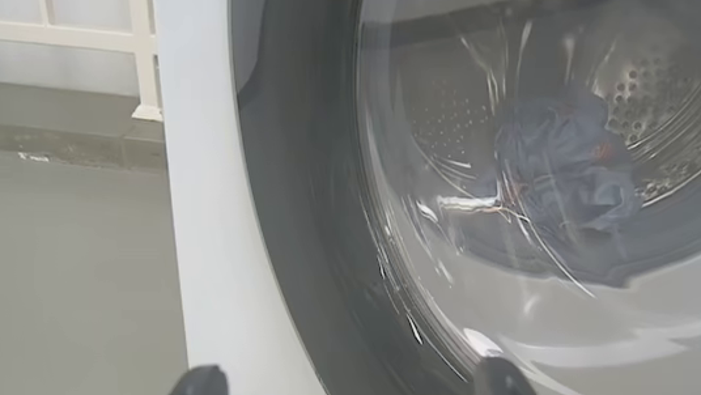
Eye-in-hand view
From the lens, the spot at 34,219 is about 107.4 centimetres away.
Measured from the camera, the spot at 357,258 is 43.4 centimetres away.
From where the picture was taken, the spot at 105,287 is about 92.2 centimetres away.
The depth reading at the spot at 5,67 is 133.2 centimetres.
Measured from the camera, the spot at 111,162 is 126.0 centimetres away.
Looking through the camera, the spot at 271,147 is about 42.0 centimetres away.
